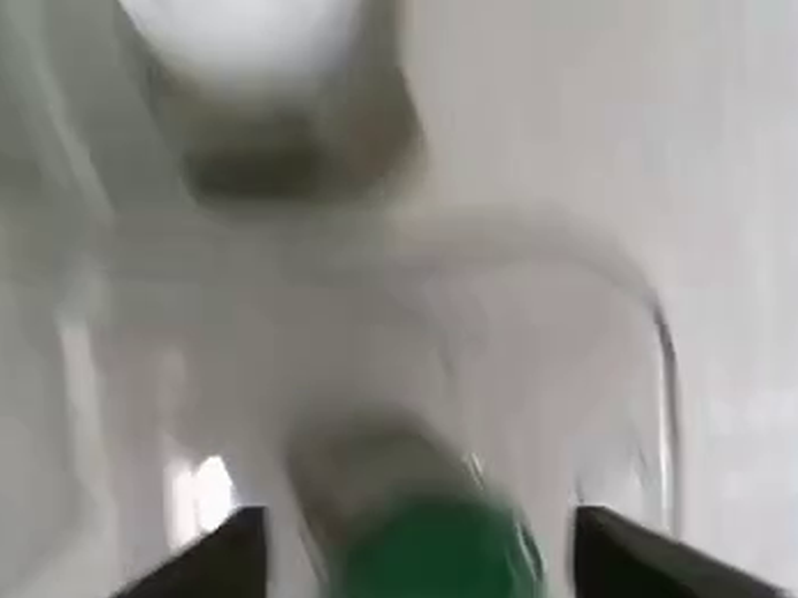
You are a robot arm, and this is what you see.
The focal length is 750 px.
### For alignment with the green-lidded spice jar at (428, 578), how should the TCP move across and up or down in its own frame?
Right by 0.3 cm, down by 2.4 cm

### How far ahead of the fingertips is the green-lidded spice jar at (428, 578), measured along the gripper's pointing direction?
2.6 cm

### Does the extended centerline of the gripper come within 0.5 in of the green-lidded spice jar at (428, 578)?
No

